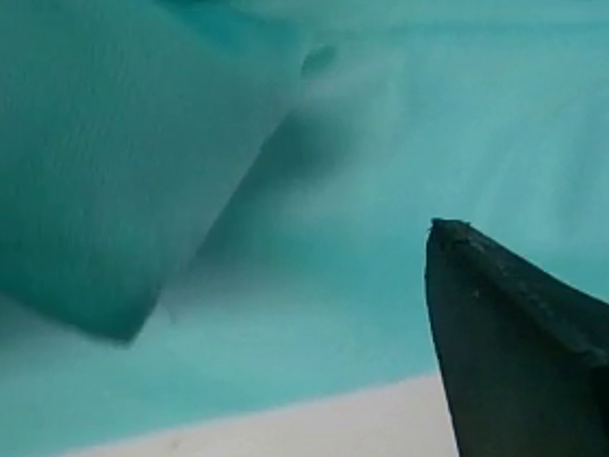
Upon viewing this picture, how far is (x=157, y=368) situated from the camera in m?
0.213

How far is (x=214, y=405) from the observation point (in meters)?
0.238

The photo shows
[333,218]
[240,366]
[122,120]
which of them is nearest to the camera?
[122,120]

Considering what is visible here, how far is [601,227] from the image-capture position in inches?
10.63

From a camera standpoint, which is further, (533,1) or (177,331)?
(177,331)

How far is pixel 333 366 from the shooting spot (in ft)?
0.833

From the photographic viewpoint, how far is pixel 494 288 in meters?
0.116

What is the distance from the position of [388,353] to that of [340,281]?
49 millimetres

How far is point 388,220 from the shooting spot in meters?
0.213

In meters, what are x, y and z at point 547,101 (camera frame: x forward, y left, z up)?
(0.209, -0.058, 0.031)

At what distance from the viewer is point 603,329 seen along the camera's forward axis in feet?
0.322

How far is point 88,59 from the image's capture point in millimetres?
128

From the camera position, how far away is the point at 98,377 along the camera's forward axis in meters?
0.203

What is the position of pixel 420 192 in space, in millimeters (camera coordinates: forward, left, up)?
(211, -28, 9)

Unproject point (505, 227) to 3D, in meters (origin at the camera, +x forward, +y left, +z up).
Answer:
(0.243, -0.055, 0.001)

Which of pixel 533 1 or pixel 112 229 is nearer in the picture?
pixel 112 229

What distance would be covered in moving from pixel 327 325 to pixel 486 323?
11.8cm

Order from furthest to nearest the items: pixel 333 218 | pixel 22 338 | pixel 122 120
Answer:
pixel 333 218 → pixel 22 338 → pixel 122 120

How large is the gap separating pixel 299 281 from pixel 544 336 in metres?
0.118

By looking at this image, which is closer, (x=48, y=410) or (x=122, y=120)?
(x=122, y=120)

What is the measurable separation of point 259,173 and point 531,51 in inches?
2.65

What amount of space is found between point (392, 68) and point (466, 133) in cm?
3.6
